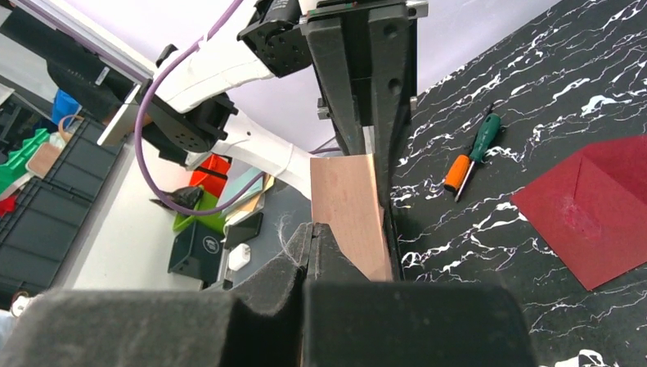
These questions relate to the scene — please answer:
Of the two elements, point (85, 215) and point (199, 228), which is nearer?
point (85, 215)

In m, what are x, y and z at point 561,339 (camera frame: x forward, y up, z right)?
(0.392, -0.178, 0.272)

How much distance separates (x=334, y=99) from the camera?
228mm

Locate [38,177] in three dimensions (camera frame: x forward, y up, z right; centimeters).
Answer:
(210.9, 3.6, -167.6)

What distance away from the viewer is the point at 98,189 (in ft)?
7.687

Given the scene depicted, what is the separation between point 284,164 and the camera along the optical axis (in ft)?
1.856

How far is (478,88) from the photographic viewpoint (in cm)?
67.3

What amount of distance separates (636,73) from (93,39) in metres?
0.934

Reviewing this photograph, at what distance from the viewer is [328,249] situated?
10.9 centimetres

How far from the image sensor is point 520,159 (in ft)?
1.767

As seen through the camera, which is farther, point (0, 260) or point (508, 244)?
point (0, 260)

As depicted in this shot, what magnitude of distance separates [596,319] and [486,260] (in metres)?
0.144

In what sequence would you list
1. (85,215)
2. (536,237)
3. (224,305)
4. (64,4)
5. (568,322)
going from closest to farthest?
(224,305)
(568,322)
(536,237)
(64,4)
(85,215)

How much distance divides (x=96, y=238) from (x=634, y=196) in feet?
8.409

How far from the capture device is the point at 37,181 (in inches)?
82.61

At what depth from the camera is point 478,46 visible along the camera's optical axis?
73.2 centimetres

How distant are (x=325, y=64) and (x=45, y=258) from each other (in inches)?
93.18

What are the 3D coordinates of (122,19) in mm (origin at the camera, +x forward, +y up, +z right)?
(719, 329, -404)

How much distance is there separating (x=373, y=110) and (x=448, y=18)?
60.3 cm

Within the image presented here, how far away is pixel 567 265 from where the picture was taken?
421 millimetres

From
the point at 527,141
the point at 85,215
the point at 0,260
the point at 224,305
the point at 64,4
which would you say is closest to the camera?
the point at 224,305

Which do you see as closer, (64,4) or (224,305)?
(224,305)

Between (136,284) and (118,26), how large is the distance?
6.487ft
